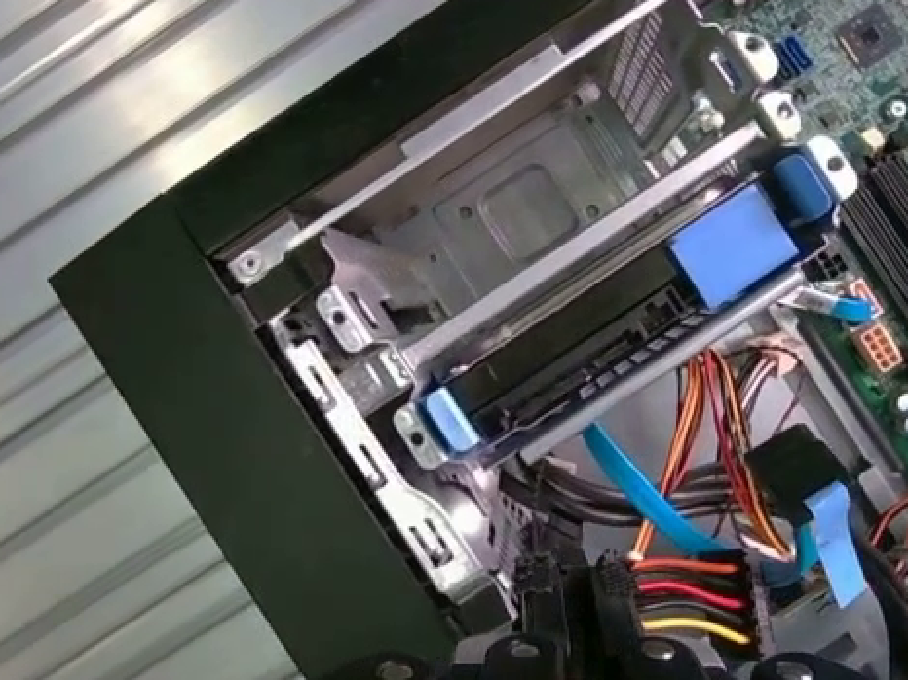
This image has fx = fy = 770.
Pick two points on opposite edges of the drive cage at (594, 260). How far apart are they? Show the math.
True size ~ 14.1 cm
Endpoints: (336, 439), (800, 120)
Apparent size = sqrt((800 - 336)**2 + (439 - 120)**2) = 563 px
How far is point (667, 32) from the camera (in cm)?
22.7
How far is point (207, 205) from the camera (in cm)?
18.4
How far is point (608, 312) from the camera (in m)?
0.202
